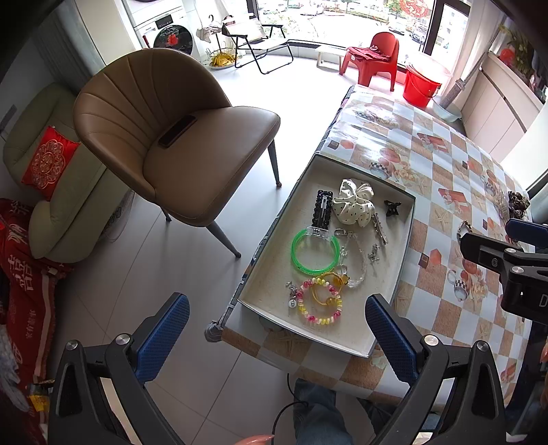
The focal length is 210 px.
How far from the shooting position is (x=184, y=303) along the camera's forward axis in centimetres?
10.3

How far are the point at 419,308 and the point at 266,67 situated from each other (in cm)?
218.8

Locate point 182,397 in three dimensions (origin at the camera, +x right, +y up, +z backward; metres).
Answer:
(-0.452, -0.787, -0.710)

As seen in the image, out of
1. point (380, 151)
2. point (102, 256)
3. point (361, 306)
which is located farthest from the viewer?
point (102, 256)

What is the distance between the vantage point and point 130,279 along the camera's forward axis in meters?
0.93

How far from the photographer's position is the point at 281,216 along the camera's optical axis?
33.1 cm

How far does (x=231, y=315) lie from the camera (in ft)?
1.01

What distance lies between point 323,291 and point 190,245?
829 mm

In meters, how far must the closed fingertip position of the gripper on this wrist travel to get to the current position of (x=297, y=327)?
0.20

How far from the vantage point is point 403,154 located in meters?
0.41

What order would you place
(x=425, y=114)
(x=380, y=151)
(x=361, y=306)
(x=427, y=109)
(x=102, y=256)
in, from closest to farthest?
(x=361, y=306) < (x=380, y=151) < (x=425, y=114) < (x=102, y=256) < (x=427, y=109)

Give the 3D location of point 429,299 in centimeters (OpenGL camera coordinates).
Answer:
(27.0, -11.5, -28.9)

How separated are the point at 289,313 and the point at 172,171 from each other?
55.2 cm

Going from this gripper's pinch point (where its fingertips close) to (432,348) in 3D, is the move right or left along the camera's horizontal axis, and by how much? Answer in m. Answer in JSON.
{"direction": "right", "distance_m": 0.063}

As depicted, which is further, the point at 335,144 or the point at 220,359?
the point at 220,359

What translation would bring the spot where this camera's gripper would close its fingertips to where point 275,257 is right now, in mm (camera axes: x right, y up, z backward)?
(-1, -4, -206)

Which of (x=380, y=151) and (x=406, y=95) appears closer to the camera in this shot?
(x=380, y=151)

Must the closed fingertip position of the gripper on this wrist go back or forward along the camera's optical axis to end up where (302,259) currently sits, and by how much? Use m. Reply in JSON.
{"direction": "forward", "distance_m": 0.200}

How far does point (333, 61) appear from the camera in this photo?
4.848ft

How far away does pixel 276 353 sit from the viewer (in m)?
0.28

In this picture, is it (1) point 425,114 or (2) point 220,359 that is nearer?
(1) point 425,114

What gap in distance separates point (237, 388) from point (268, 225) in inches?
30.40

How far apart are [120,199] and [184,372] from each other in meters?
0.99

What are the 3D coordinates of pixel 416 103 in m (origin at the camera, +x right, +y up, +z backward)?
(1.198, 1.115, -1.252)

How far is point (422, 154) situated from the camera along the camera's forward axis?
0.40 metres

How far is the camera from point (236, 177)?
57.5cm

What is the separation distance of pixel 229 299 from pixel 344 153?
740 millimetres
